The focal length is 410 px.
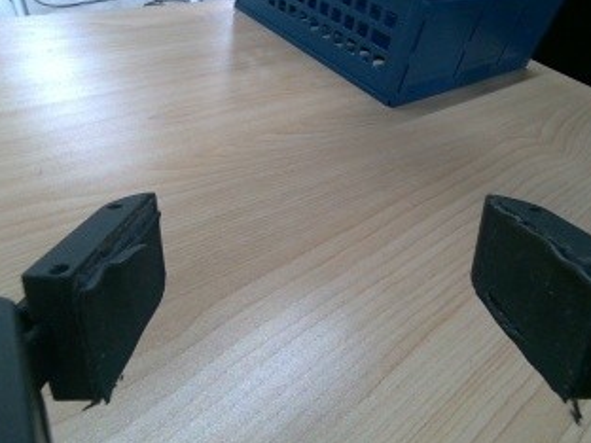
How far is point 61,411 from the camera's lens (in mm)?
153

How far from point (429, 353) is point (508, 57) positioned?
0.385 meters

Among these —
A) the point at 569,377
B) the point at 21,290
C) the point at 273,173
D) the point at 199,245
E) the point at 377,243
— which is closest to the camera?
the point at 569,377

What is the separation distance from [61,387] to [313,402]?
0.118 m

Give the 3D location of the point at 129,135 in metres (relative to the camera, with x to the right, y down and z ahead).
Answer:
(-0.113, -0.059, 0.279)

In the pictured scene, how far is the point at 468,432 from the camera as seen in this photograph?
0.170 meters

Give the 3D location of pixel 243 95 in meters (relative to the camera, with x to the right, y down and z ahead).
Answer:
(-0.043, -0.104, 0.340)

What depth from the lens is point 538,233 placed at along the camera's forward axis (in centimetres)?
8.0

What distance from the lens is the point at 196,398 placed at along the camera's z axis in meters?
0.164

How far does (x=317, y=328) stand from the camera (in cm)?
19.5

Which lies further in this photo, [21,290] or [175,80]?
[175,80]

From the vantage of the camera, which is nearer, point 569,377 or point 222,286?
point 569,377

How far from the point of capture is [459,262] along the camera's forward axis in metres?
0.241

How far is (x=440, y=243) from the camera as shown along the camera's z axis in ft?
0.820

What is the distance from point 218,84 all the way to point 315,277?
0.209 m

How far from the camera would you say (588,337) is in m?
0.068

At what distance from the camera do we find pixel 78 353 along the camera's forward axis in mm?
69

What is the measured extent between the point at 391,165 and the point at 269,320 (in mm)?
161

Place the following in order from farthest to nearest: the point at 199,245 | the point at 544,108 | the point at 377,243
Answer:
the point at 544,108
the point at 377,243
the point at 199,245

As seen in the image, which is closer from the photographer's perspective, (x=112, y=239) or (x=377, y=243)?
(x=112, y=239)

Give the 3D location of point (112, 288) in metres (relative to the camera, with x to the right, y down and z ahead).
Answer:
(-0.034, 0.013, 0.076)

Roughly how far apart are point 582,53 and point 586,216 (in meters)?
0.486

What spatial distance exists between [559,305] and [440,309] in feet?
0.479
